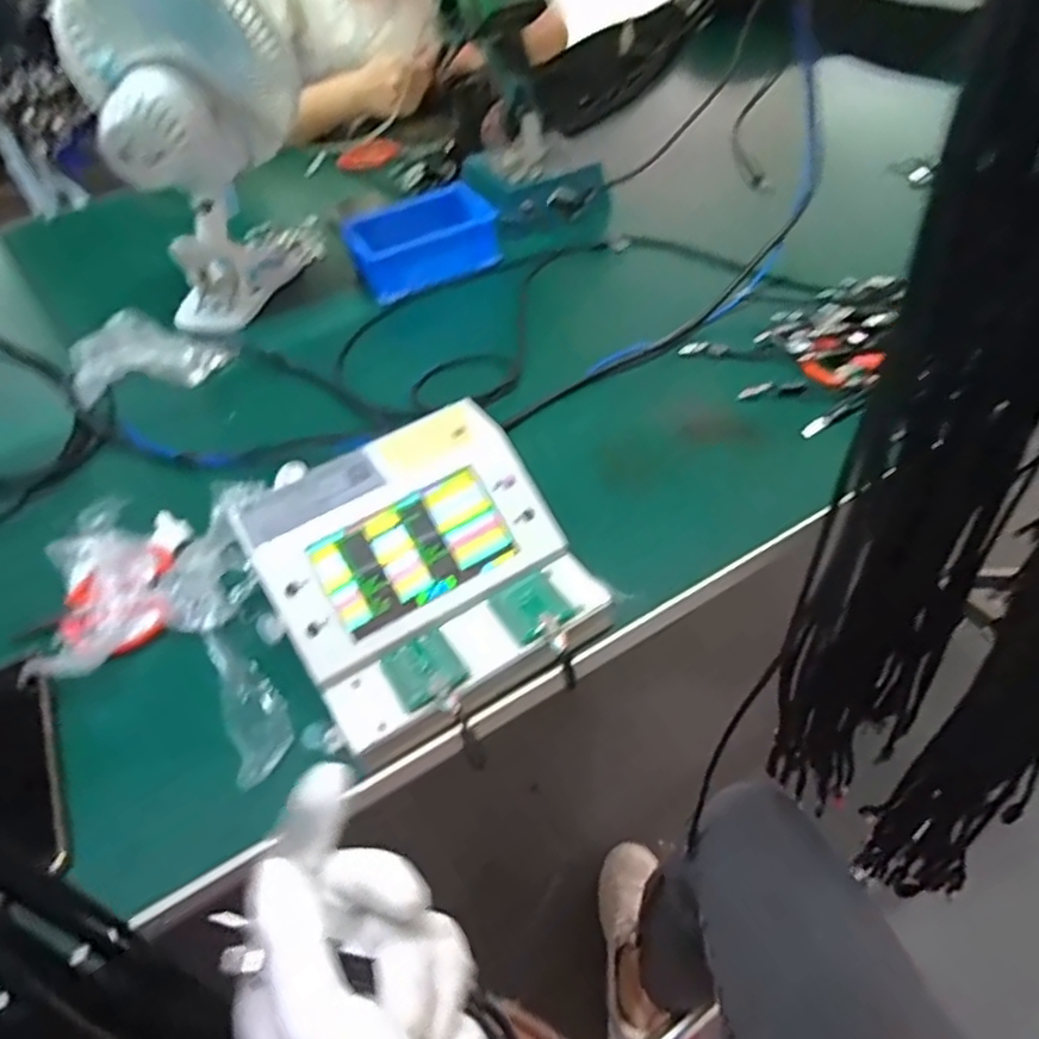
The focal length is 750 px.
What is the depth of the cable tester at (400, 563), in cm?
45.2
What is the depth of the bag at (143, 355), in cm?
70.5
